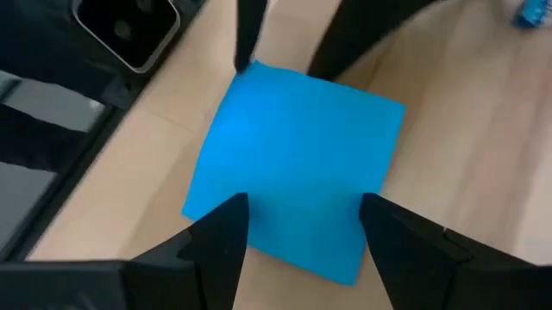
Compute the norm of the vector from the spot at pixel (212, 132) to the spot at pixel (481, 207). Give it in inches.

About 4.1 in

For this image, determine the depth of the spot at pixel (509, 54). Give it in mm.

About 106 mm

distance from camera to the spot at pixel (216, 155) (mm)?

About 117 mm

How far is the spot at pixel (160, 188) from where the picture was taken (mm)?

About 121 mm

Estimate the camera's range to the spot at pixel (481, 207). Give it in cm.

About 9.4 cm

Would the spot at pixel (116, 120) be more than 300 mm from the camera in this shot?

No

